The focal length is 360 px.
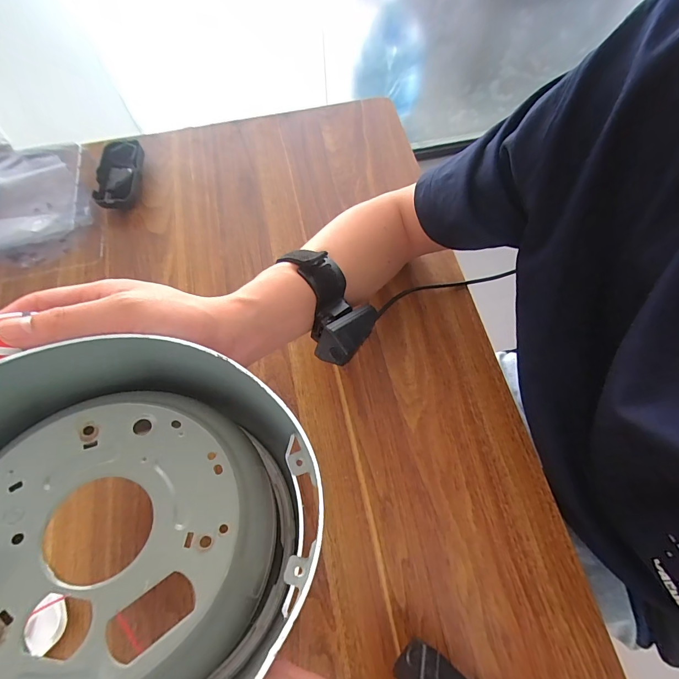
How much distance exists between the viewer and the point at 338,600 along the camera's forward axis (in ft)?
1.042

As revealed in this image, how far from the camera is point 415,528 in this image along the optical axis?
1.120 ft

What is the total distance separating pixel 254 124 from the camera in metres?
0.576

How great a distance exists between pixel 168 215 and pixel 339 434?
1.243 feet

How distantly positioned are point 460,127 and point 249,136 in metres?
1.197

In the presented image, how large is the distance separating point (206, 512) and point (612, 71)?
33.7 cm

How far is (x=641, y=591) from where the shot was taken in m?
0.344

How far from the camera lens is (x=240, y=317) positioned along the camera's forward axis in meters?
0.253

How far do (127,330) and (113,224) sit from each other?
369 millimetres

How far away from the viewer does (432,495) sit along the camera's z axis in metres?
0.351

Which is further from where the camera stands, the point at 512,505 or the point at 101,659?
the point at 512,505

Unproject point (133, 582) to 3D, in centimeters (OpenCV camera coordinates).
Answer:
(-9.9, 11.7, 17.5)

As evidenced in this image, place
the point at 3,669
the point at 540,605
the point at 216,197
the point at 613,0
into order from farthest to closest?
the point at 613,0
the point at 216,197
the point at 540,605
the point at 3,669

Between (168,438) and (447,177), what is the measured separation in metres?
0.291

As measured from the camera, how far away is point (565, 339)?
11.71 inches

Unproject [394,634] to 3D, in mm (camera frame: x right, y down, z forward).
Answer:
(47, 251, 310)

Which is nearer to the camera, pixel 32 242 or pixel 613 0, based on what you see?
pixel 32 242

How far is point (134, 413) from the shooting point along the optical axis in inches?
8.50

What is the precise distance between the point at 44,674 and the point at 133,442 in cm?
9.9

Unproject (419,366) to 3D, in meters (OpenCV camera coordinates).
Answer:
(0.089, 0.030, 0.403)

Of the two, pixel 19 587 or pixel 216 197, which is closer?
pixel 19 587

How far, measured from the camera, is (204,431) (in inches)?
8.58

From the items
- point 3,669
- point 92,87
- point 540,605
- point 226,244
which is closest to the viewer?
point 3,669
